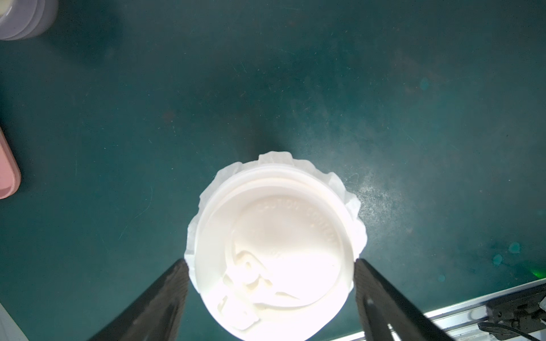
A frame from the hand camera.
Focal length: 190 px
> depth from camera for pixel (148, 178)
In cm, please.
Its depth is about 28.1 centimetres.
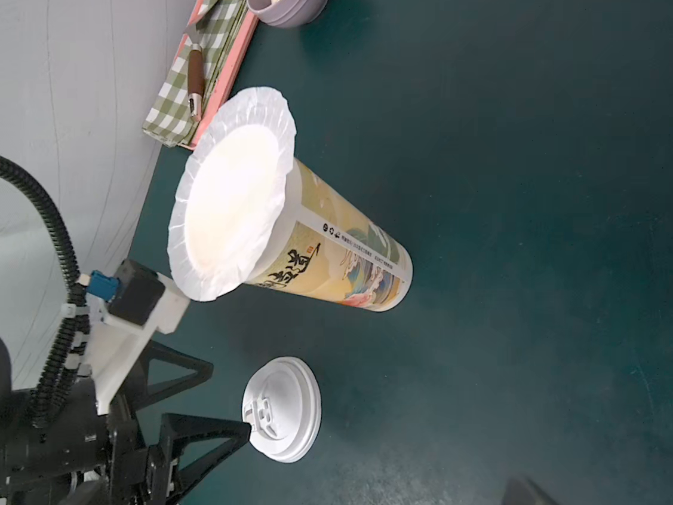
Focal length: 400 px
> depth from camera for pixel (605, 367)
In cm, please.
Its depth is about 25.6 centimetres.
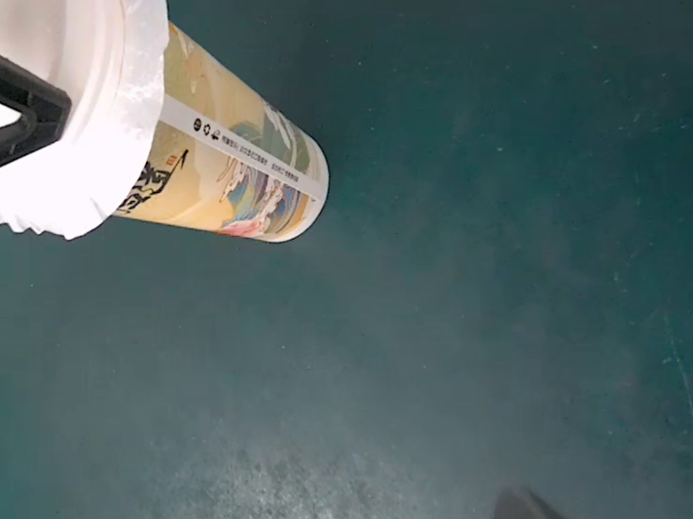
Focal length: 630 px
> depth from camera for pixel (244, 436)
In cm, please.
Its depth is about 34.6 centimetres.
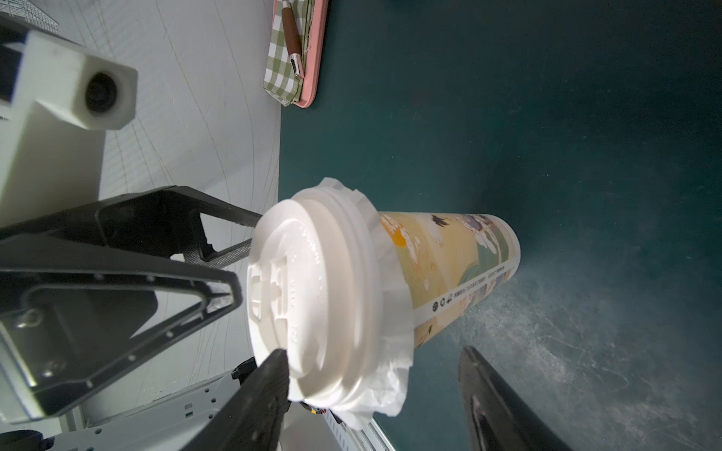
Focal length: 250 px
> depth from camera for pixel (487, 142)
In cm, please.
Its depth is about 22.7 centimetres.
